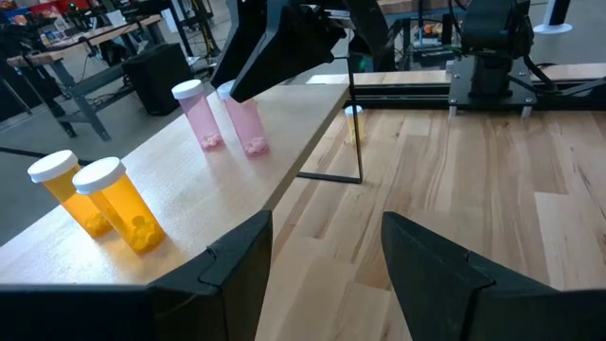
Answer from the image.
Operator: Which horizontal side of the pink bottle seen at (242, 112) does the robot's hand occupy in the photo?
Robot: Right.
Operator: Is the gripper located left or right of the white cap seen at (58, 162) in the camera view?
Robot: Right.
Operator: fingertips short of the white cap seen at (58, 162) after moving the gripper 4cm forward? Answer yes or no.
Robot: Yes.
